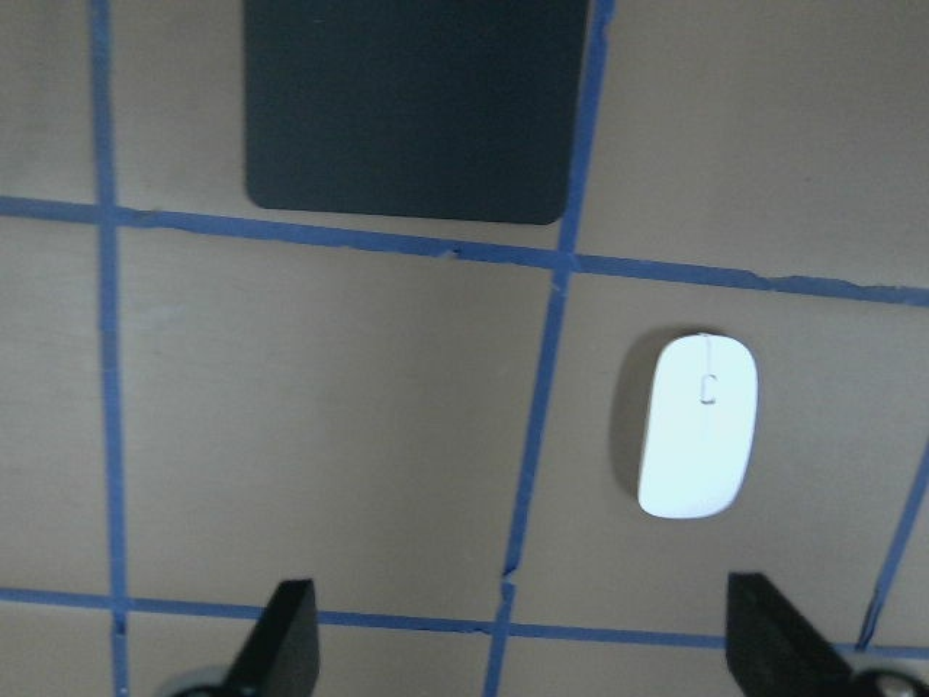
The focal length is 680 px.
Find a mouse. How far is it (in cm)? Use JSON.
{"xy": [698, 439], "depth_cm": 36.9}
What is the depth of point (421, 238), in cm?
35.4
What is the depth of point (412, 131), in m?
0.337
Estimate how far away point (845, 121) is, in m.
0.343
